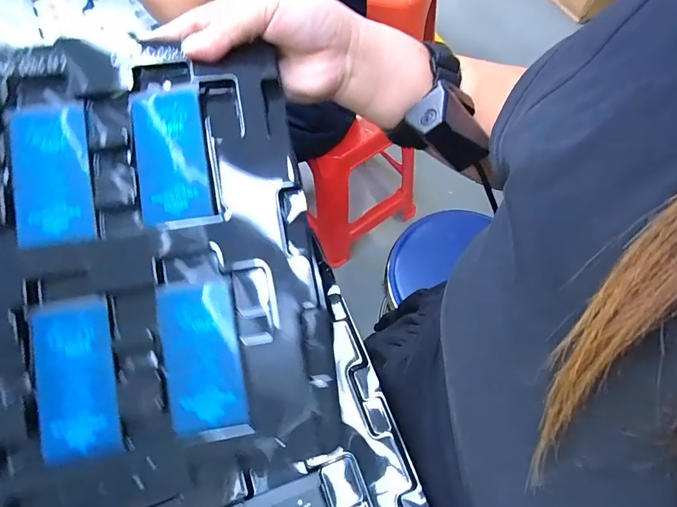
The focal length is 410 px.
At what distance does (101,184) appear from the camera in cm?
24.9

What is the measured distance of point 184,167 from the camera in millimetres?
251

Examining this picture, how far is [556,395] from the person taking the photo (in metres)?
0.16

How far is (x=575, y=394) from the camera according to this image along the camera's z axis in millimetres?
155

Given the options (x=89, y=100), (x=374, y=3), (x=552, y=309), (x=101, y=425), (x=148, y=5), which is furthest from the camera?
(x=374, y=3)

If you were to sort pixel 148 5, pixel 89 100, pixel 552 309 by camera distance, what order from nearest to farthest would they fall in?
1. pixel 552 309
2. pixel 89 100
3. pixel 148 5

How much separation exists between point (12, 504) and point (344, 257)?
1.13 metres

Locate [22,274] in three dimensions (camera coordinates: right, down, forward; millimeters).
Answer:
(-185, 12, 238)

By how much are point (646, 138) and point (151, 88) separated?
0.866 feet

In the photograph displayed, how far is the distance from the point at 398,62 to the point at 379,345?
0.30m

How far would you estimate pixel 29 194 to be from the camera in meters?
0.24

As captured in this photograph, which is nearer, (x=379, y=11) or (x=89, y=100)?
(x=89, y=100)

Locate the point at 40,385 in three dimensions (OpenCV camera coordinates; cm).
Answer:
(-17.1, 7.6, 23.4)

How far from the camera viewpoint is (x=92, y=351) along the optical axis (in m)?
0.24

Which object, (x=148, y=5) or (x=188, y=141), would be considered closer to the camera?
(x=188, y=141)

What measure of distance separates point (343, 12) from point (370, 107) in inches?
2.49

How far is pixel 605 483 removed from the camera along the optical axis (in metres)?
0.15

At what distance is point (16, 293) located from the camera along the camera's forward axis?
0.778ft

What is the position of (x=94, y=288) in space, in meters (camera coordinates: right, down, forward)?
(-0.144, 0.021, 0.240)

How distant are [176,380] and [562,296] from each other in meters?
0.21

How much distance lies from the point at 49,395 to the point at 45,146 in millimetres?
147

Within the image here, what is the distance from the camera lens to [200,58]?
0.843 feet

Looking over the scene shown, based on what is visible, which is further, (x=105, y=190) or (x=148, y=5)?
(x=148, y=5)
